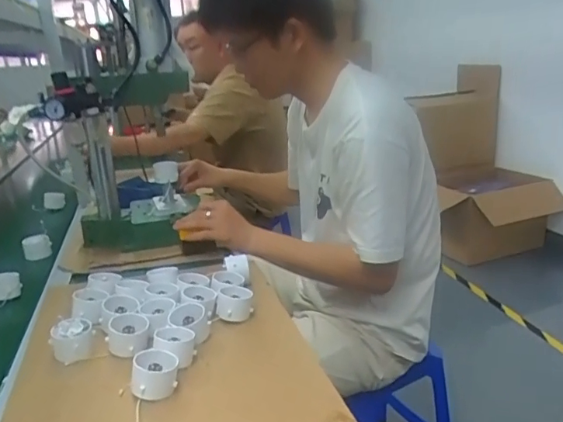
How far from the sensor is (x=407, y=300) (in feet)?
3.296

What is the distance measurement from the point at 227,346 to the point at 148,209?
1.691 ft

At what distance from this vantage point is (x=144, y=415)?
0.543 m

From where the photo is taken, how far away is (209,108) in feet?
7.417

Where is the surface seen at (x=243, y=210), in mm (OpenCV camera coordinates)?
(-155, -2, 2040)

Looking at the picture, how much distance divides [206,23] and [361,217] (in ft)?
1.700

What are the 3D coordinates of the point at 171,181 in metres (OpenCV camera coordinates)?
(-0.245, -0.066, 1.110)

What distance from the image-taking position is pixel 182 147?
1.928 meters

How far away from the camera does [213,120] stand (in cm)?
203.3

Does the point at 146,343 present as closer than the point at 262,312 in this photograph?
Yes

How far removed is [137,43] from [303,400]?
0.746m

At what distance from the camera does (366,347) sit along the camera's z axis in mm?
1000

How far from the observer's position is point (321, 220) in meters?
1.031

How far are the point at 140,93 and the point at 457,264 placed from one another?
180.1 centimetres

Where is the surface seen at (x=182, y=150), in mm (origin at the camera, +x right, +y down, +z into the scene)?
(-389, -241, 1973)

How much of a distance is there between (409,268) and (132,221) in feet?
1.857

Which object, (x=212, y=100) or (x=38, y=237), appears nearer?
(x=38, y=237)

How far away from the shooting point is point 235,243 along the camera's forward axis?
0.968m

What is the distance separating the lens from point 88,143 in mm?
979

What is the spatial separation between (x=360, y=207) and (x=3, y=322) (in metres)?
0.620

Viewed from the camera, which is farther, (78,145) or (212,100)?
(212,100)

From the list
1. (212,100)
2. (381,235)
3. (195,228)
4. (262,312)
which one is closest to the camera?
(262,312)

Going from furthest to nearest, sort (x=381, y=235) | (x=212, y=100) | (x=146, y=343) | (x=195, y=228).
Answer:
(x=212, y=100) > (x=195, y=228) > (x=381, y=235) > (x=146, y=343)
